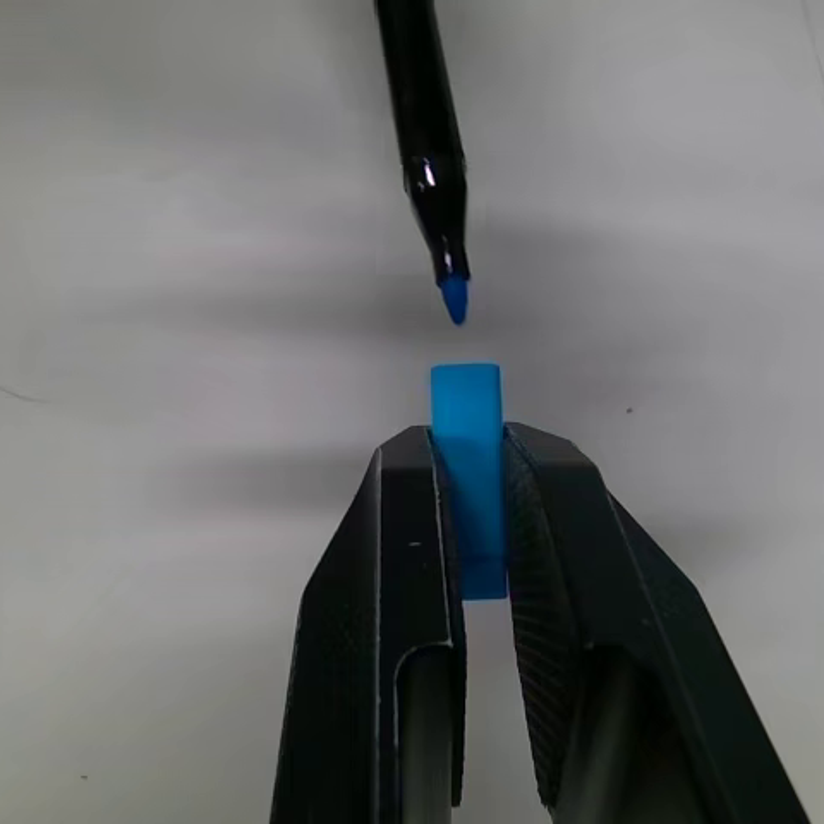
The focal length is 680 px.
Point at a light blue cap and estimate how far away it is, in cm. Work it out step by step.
Location: (466, 430)
Edge pixels: (466, 364), (471, 599)
Size in the image = sqrt((471 - 466)^2 + (599 - 364)^2) = 235 px
Actual size: about 3.2 cm
Depth = focal length * actual size / size in the image = 680 * 3.2 / 235 = 9.3 cm
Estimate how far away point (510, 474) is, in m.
0.088
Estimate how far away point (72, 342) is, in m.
0.167
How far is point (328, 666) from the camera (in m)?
0.060
